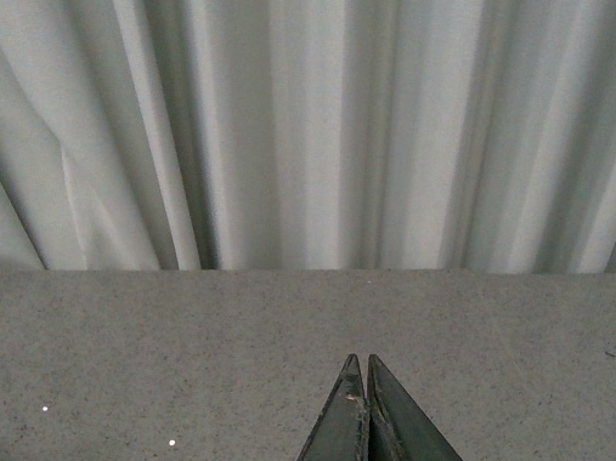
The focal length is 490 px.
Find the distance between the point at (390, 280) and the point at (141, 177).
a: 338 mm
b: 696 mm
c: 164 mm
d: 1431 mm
a: 338 mm
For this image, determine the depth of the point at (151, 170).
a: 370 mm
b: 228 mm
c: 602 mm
c: 602 mm
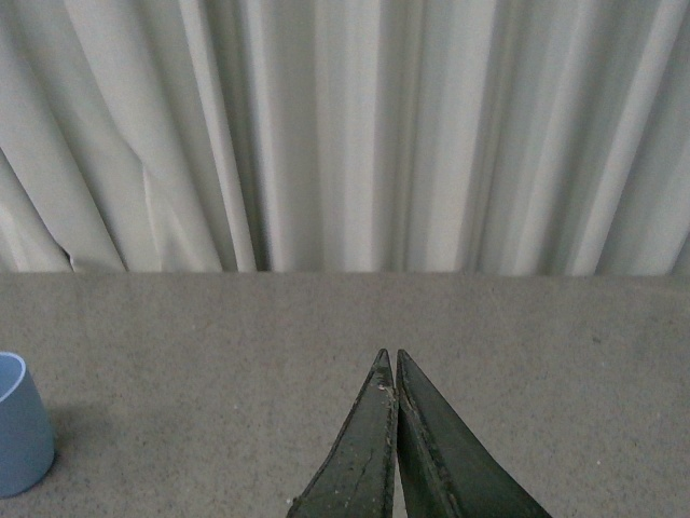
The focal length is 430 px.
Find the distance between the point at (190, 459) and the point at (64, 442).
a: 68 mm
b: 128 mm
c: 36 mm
b: 128 mm
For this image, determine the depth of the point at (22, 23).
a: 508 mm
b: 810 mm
a: 508 mm
